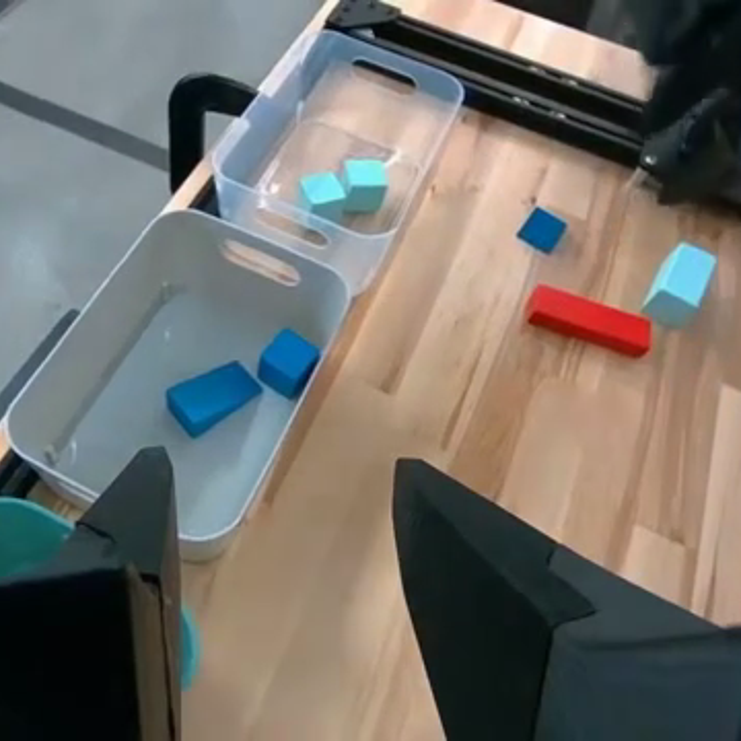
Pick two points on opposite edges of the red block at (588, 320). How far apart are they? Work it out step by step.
Physical size: about 9.3 cm
Opposite edges: (530, 302), (650, 340)
Apparent size = sqrt((650 - 530)^2 + (340 - 302)^2) = 126 px
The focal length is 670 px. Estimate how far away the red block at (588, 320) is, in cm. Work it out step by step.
Distance from the camera = focal length * physical size / apparent size = 670 * 9.3 / 126 = 49.5 cm
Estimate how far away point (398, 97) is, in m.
0.611
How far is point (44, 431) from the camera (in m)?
0.401
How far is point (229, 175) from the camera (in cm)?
51.3
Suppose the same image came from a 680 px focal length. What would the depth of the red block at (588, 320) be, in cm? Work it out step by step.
Distance from the camera = focal length * physical size / apparent size = 680 * 9.3 / 126 = 50.2 cm
